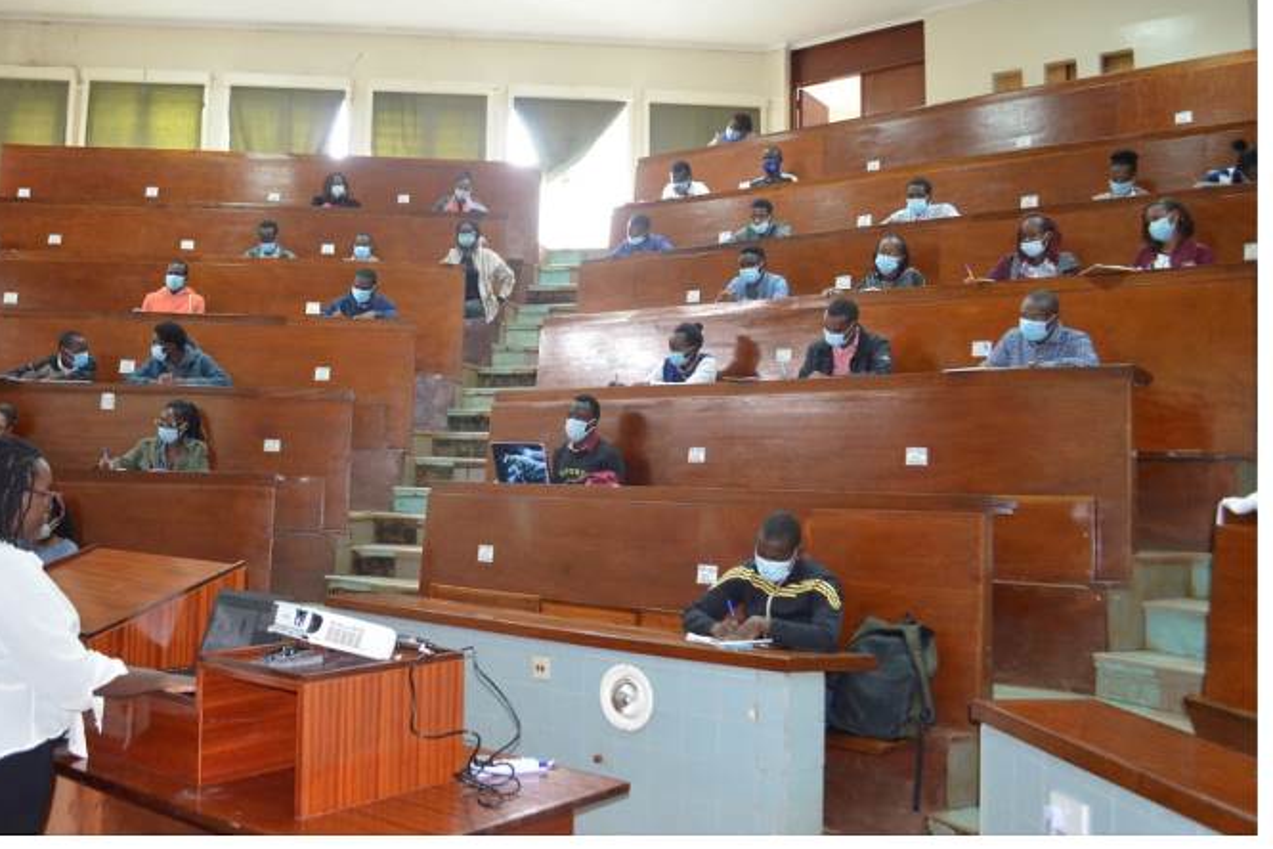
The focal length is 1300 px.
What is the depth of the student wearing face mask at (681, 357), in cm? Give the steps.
Edges: (652, 372), (719, 371)
Real size ≈ 28.1 cm
Apparent size = √((719 − 652)² + (372 − 371)²) = 67 px
Depth = focal length × real size / apparent size = 1300 × 28.1 / 67 = 545.2 cm
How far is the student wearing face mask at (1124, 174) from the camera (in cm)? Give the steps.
Edges: (1096, 194), (1147, 194)
Real size ≈ 24.5 cm
Apparent size = 1147 − 1096 = 51 px
Depth = focal length × real size / apparent size = 1300 × 24.5 / 51 = 624.5 cm
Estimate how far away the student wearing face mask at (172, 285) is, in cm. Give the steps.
Edges: (138, 308), (205, 308)
Real size ≈ 35.9 cm
Apparent size = 205 − 138 = 67 px
Depth = focal length × real size / apparent size = 1300 × 35.9 / 67 = 696.6 cm
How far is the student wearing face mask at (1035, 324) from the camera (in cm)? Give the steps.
Edges: (984, 363), (1099, 362)
Real size ≈ 39.8 cm
Apparent size = √((1099 − 984)² + (363 − 362)²) = 115 px
Depth = focal length × real size / apparent size = 1300 × 39.8 / 115 = 449.9 cm
